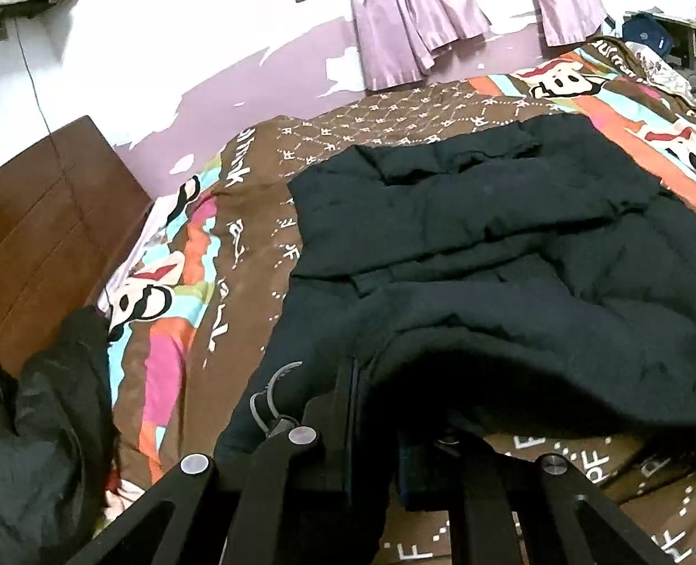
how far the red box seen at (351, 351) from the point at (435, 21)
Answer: I don't see the red box anywhere in the frame.
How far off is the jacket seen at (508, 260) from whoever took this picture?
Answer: 33.1 cm
